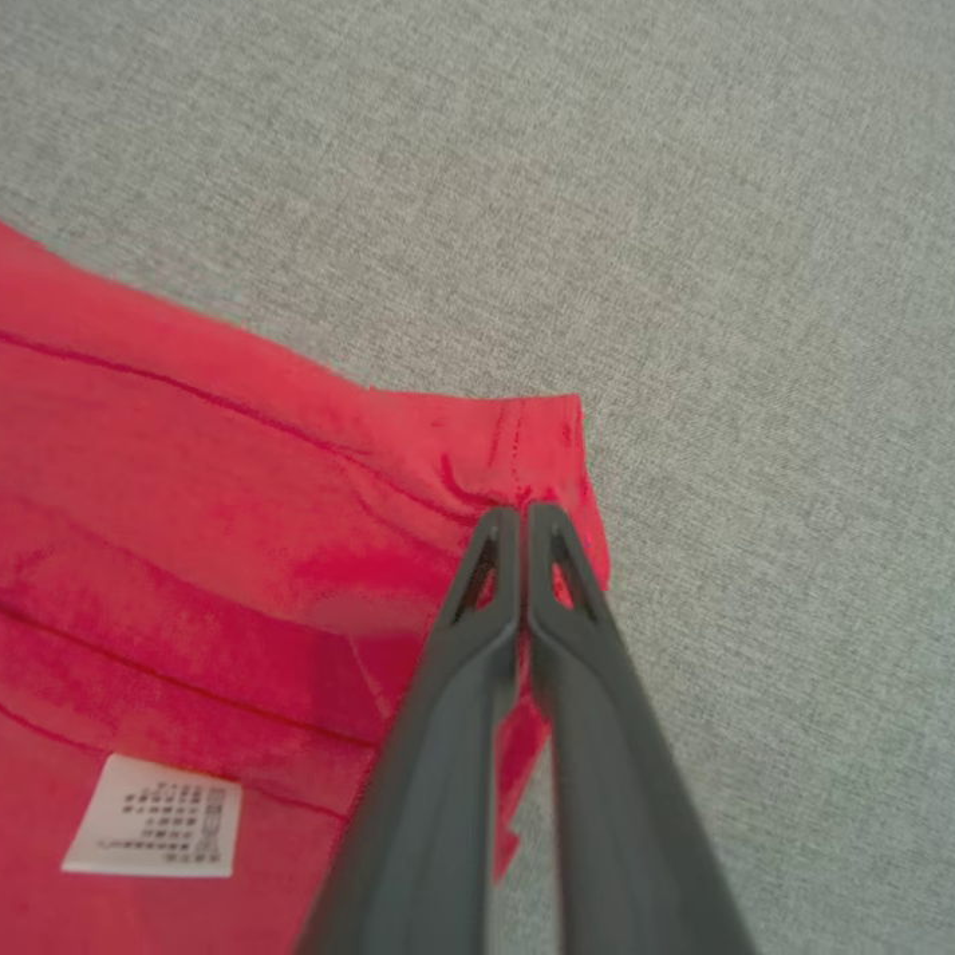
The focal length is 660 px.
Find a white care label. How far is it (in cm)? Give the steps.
Location: (161, 816)
Endpoints: (86, 812), (236, 831)
Apparent size = √((236 - 86)² + (831 - 812)²) = 151 px
True size ≈ 2.7 cm
Distance from the camera = focal length · true size / apparent size = 660 · 2.7 / 151 = 11.8 cm
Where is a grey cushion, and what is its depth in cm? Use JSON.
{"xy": [911, 243], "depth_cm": 19.2}
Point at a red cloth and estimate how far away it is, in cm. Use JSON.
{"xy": [48, 535], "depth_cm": 13.2}
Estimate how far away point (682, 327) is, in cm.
17.2
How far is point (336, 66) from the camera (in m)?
0.16
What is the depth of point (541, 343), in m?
0.16
